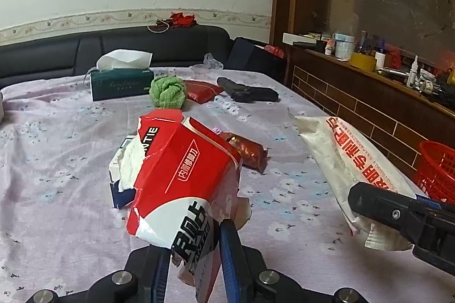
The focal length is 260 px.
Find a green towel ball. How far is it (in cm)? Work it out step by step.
Position in the image: (167, 90)
Opposite edges: (149, 91), (185, 92)
Size in the image = √((185 − 149)² + (92 − 91)²) = 36 px
True size ≈ 6.8 cm
Distance from the camera = focal length × true size ÷ size in the image = 260 × 6.8 ÷ 36 = 49.1 cm
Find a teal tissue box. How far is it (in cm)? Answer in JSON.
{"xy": [117, 82], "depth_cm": 53.1}
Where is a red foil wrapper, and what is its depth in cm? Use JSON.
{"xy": [255, 157], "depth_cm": 31.9}
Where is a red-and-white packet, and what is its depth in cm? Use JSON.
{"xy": [186, 184], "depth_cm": 9.9}
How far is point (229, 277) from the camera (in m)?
0.079
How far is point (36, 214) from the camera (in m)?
0.229
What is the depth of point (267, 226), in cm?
24.1
